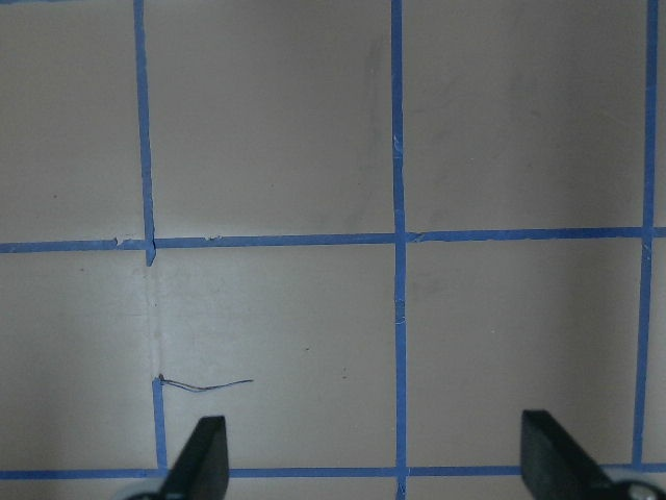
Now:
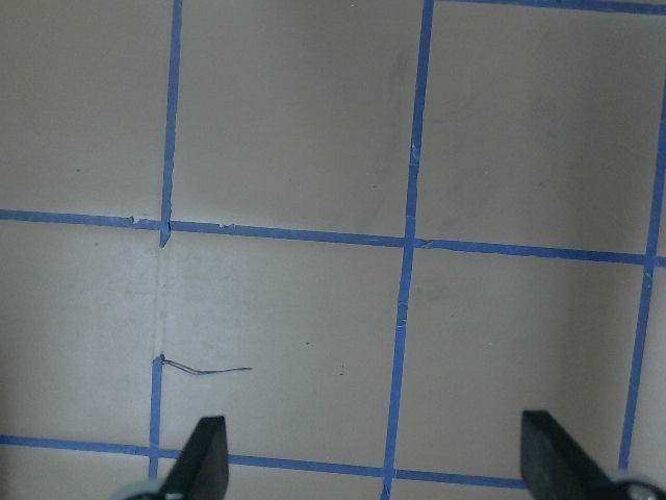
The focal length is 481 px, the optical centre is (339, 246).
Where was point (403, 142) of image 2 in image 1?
[384, 135]
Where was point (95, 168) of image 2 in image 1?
[72, 192]
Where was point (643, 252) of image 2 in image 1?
[640, 224]
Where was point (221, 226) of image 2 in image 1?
[206, 239]
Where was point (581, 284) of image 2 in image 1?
[579, 263]
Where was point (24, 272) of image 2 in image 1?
[12, 305]
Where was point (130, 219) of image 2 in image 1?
[114, 241]
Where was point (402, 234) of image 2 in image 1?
[392, 230]
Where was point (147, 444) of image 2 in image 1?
[155, 466]
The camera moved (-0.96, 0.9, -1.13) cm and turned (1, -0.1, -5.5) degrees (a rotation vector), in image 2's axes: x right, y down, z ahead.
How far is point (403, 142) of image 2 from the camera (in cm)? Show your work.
In image 1: (384, 135)
Lens distortion: small
With the camera's turn undone = (384, 135) rotated by (-1, 0.1, 5.5) degrees = (395, 149)
Shift in x = 395 - 403 = -8 px, too small to triangulate
Depth by eye ≈ 47.4 cm
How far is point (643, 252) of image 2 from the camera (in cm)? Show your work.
In image 1: (640, 224)
Lens distortion: small
With the camera's turn undone = (640, 224) rotated by (-1, 0.1, 5.5) degrees = (641, 261)
Shift in y = 261 - 252 = 9 px, too small to triangulate
Depth by eye ≈ 47.6 cm
